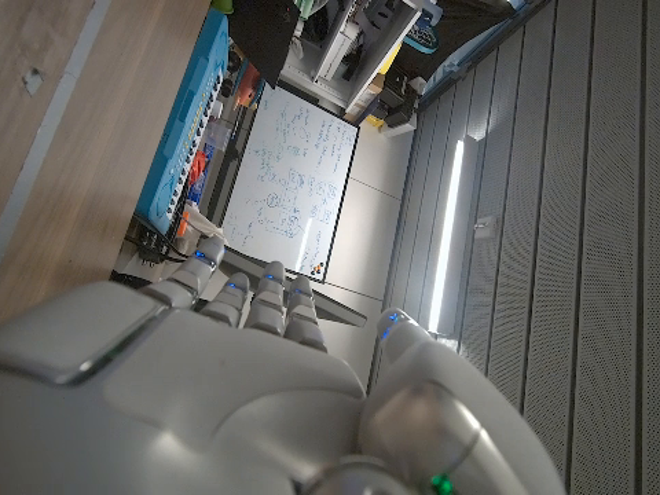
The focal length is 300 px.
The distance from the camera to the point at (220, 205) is 1.95 metres.
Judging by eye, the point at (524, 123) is 1.80 metres from the camera.
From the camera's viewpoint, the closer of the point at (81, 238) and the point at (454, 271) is the point at (81, 238).
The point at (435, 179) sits 2.40 metres from the camera.
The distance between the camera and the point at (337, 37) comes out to 2.05 metres.
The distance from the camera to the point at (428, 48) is 2.19 metres.
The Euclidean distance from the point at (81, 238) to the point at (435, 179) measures 2.40 metres.
